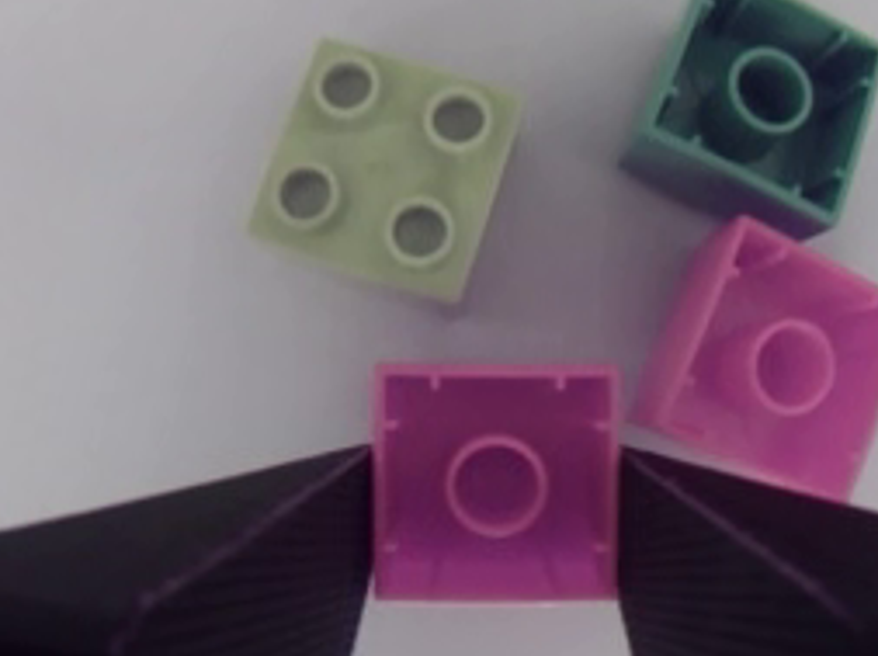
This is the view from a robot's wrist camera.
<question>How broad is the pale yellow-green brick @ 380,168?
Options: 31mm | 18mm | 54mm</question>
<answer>31mm</answer>
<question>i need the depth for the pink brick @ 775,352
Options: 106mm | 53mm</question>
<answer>106mm</answer>
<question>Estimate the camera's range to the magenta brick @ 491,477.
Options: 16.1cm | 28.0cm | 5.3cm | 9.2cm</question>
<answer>9.2cm</answer>
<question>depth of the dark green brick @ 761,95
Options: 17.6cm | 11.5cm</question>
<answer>11.5cm</answer>
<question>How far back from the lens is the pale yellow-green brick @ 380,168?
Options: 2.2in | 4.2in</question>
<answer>4.2in</answer>
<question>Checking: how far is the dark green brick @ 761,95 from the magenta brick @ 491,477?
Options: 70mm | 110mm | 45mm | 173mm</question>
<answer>70mm</answer>
